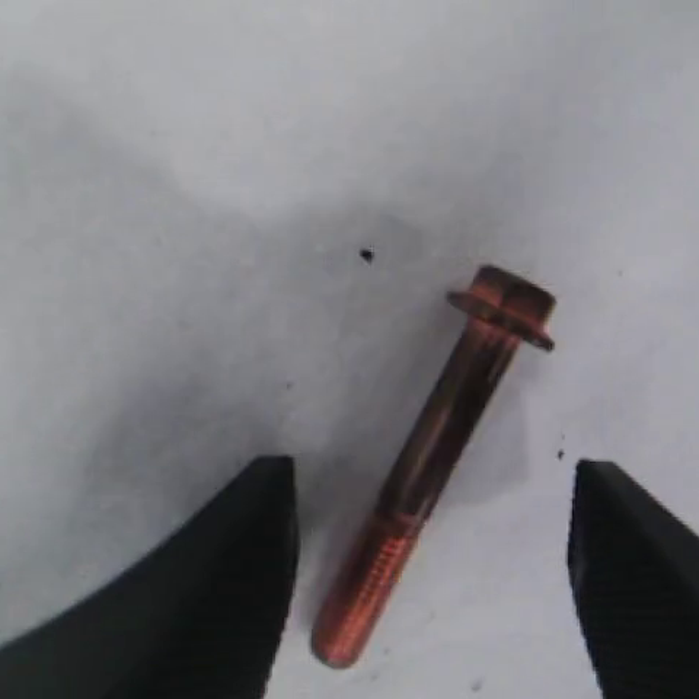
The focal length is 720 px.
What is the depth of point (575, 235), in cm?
13.4
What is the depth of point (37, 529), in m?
0.10
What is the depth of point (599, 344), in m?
0.14
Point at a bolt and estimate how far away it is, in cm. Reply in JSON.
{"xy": [441, 450], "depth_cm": 12.4}
